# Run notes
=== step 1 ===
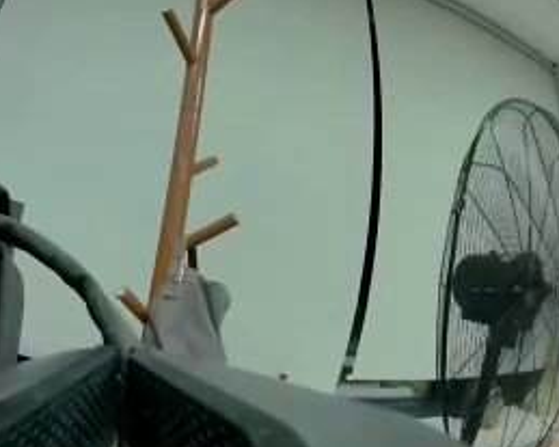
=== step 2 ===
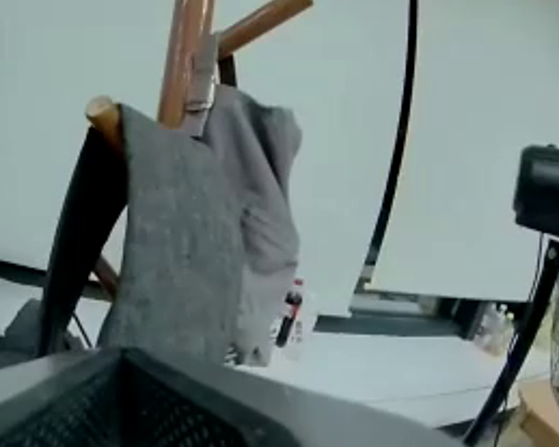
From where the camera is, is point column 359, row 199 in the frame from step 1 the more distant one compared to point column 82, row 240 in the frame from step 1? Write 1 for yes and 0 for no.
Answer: 1
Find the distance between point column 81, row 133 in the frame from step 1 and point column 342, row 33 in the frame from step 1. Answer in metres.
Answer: 1.254 m
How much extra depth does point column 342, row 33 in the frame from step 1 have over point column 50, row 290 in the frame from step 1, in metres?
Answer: 0.545 m
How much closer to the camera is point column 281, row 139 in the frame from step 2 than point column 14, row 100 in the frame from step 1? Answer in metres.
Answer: 0.657 m
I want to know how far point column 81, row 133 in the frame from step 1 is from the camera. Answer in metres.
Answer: 0.992 m
